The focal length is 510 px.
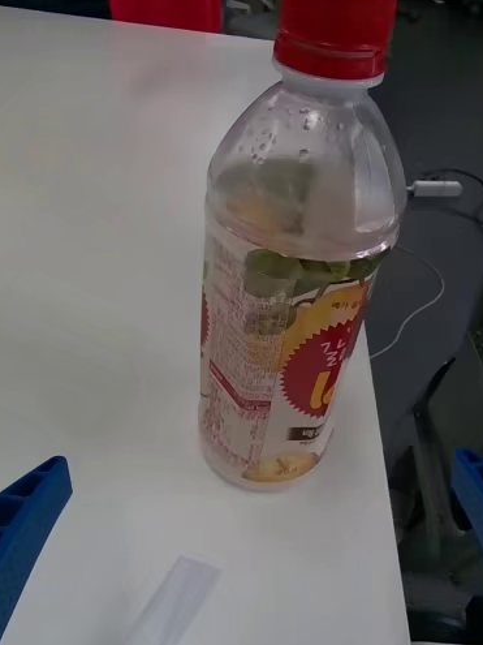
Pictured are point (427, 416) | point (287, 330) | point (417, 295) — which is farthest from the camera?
point (417, 295)

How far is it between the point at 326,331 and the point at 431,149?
8.838 ft

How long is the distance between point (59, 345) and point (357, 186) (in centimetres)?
22.3

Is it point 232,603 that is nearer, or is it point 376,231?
point 376,231

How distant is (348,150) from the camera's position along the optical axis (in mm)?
145

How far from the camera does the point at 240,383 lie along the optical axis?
0.20 meters

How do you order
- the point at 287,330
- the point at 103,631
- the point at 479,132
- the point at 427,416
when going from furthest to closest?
the point at 479,132 → the point at 427,416 → the point at 103,631 → the point at 287,330

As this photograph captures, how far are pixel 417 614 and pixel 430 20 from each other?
5310 mm

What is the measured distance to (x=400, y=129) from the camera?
2702 mm

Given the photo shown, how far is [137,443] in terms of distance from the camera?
0.869ft

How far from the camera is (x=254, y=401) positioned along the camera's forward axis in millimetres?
202

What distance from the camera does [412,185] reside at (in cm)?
224.5

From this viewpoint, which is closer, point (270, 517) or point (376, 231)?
point (376, 231)

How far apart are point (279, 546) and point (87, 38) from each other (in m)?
0.78

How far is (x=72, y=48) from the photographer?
71.4cm

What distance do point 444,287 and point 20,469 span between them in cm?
169.2

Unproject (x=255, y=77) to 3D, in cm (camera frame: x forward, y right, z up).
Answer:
(68.5, 2.0, 32.9)

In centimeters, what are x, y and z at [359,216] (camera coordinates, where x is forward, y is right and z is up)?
(15.0, 3.5, 3.1)

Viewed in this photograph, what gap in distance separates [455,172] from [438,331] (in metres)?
1.17

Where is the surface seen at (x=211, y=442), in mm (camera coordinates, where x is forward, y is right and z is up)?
(243, -14, -57)

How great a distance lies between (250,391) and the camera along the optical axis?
0.20m

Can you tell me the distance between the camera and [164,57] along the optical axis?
71.3 centimetres

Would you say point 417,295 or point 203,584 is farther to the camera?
point 417,295
